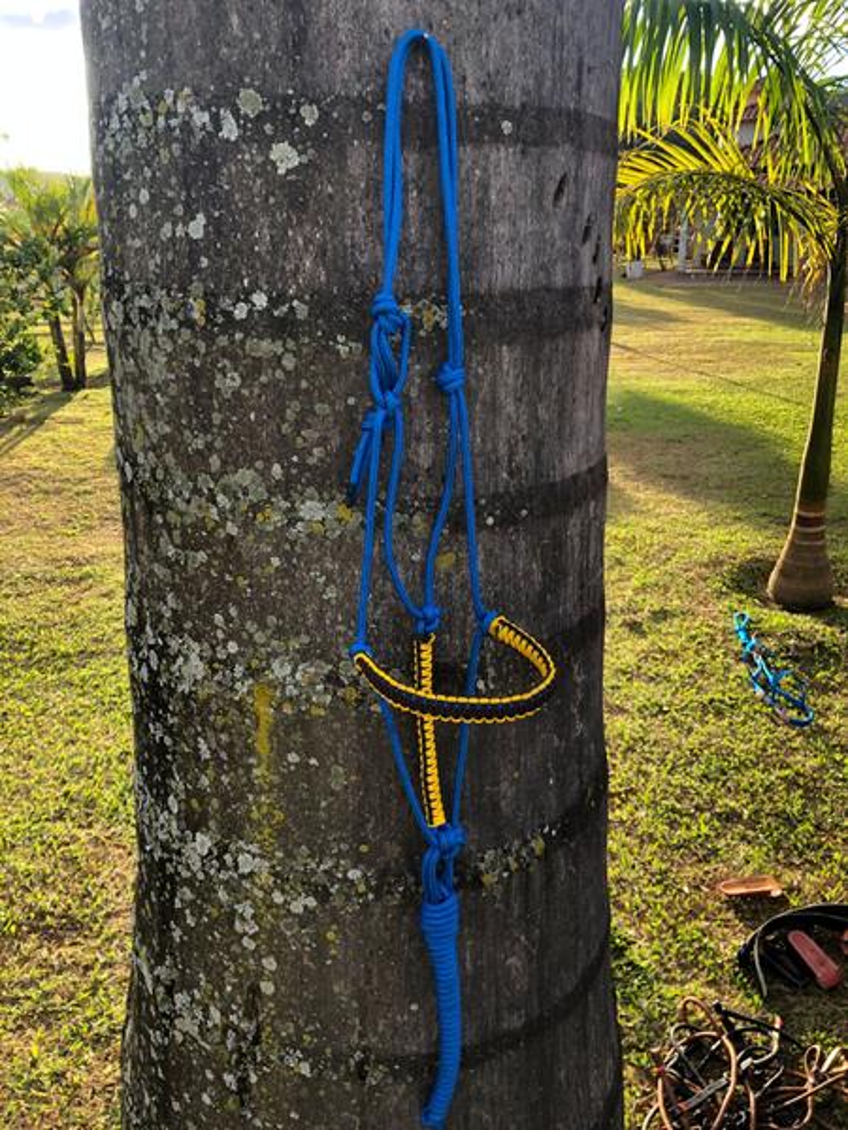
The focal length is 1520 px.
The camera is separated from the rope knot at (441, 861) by 1.70m.
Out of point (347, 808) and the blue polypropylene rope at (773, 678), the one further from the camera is the blue polypropylene rope at (773, 678).
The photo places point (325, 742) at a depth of 1.69m.
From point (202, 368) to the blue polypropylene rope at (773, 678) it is 1.93m.
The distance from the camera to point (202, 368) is 1.66m.
